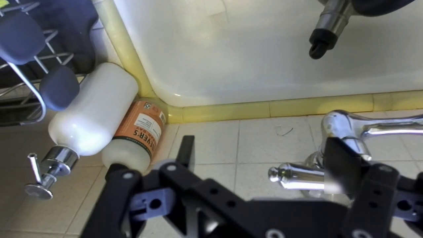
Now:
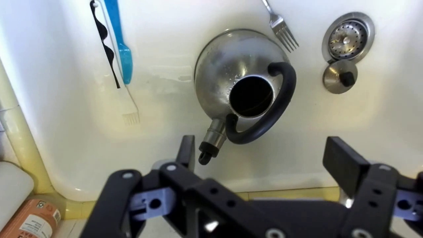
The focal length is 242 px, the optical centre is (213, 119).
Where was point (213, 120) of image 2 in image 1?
[329, 1]
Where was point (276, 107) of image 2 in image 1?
out of view
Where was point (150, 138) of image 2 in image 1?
[241, 42]
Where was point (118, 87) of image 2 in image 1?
out of view
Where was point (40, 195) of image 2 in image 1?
[144, 98]
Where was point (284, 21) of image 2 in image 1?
out of view
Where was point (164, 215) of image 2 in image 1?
on the gripper
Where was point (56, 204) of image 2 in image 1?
[160, 107]
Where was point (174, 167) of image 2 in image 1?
on the gripper
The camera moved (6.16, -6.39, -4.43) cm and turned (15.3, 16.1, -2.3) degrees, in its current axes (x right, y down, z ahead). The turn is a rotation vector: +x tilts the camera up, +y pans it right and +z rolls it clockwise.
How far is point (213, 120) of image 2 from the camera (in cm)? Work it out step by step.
Same point in image 1: (329, 1)
Lens distortion: small
With the camera's turn undone = (329, 1) rotated by (-15.3, -16.1, 2.3) degrees = (250, 82)
Parallax in y = 82 - 120 = -38 px
Pixels from centre = 82 - 119 = -37 px
Depth = (focal length · move down - pixels from centre · move ahead) / parallax = (242 · (-6.39) - (-37) · (-4.43)) / (-38) = (-1546.38 - 163.91) / (-38) = -1710.29 / (-38) = 45.0 cm
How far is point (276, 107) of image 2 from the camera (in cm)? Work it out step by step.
Same point in image 1: out of view, so can't triangulate
Depth by eye ≈ 31.1 cm
